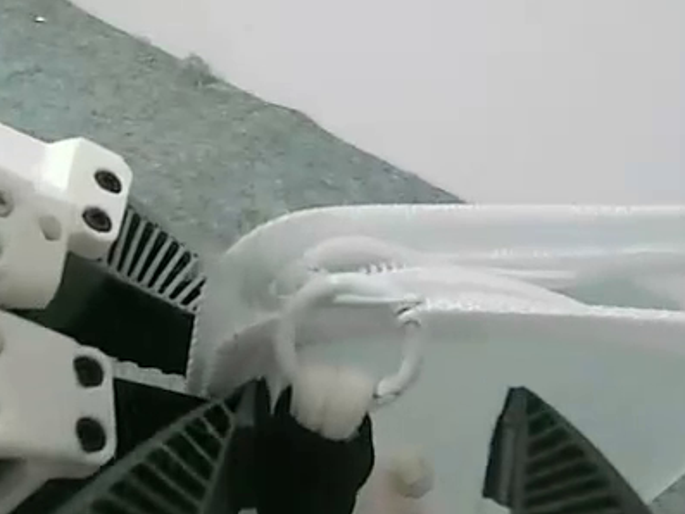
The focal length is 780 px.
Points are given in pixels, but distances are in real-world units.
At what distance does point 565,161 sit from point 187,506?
0.466 metres

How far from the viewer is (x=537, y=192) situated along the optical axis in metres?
0.540

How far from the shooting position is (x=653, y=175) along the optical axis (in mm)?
496

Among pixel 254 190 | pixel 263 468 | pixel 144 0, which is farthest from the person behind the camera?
pixel 144 0

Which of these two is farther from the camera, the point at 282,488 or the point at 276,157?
the point at 276,157

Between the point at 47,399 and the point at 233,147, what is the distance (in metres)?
0.409

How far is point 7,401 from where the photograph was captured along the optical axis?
4.70 inches

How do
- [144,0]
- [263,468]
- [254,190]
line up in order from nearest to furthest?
[263,468]
[254,190]
[144,0]

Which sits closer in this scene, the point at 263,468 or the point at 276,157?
the point at 263,468

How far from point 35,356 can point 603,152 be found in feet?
1.470

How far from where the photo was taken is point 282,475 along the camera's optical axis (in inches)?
4.88

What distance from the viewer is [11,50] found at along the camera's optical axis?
56.0 cm

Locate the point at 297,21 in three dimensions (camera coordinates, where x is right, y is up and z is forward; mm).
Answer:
(-34, 179, 588)

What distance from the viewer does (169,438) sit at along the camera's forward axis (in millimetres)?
109

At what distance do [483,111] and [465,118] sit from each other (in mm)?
15

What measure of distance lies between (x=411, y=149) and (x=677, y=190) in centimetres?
18.4

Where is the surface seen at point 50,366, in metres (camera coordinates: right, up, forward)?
(-0.048, -0.018, 0.128)

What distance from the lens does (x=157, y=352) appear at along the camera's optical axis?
0.560 ft

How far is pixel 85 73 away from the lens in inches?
22.01

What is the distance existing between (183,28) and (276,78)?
0.322 ft

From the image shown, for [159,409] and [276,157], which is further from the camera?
[276,157]

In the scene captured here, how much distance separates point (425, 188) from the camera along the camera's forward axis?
0.536 meters

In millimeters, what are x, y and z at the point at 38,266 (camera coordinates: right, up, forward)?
(-53, -2, 136)
